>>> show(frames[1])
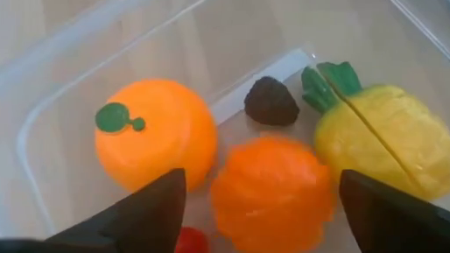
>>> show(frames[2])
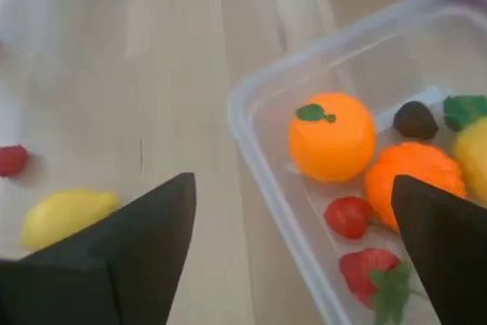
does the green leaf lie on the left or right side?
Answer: right
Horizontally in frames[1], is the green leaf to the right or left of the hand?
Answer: left
